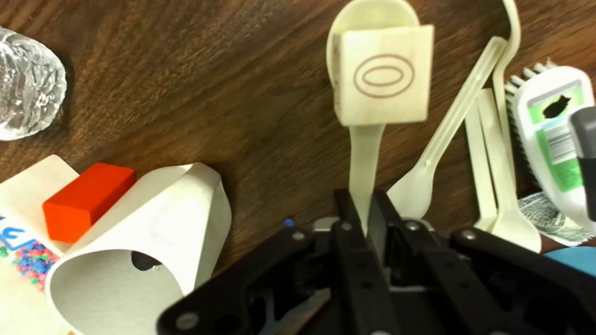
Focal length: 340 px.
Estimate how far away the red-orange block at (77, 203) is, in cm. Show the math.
Physical size ≈ 6.4 cm
Endpoints: (48, 234), (116, 165)
Size in pixels = √((116 − 48)² + (234 − 165)²) = 97 px
Distance = focal length × physical size / size in pixels = 340 × 6.4 / 97 = 22.4 cm
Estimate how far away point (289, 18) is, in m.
0.208
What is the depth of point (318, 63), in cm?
22.0
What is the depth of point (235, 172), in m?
0.259
